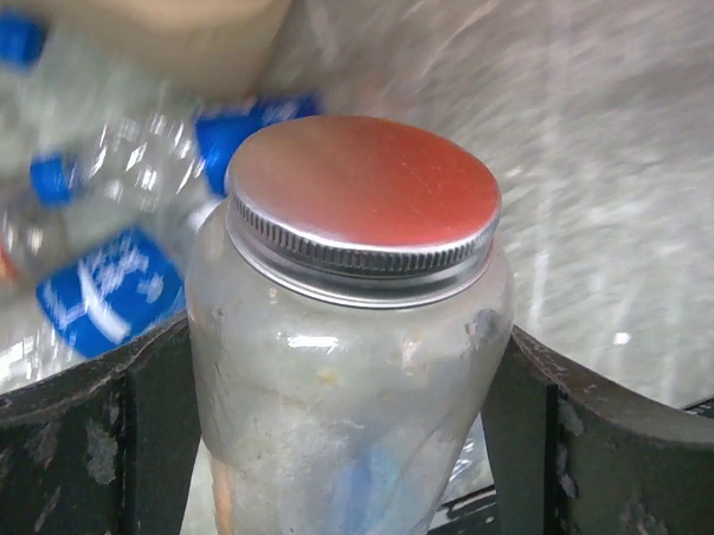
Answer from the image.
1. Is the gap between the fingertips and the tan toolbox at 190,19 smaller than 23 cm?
Yes
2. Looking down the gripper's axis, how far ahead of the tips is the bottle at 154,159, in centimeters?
15.0 cm
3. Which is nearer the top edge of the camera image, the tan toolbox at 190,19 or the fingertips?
The tan toolbox at 190,19
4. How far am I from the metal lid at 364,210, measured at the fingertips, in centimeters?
6.8 cm
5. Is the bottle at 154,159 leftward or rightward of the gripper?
Left
